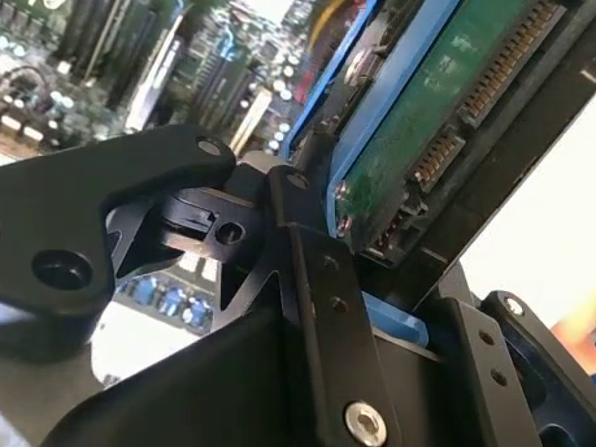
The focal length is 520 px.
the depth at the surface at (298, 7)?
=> I'd estimate 15.4 inches.
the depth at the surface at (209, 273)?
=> I'd estimate 16.3 inches.
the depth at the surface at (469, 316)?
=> I'd estimate 4.0 inches.
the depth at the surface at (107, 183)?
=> I'd estimate 3.4 inches.
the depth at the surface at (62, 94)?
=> I'd estimate 17.0 inches.
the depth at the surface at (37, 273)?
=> I'd estimate 2.8 inches.
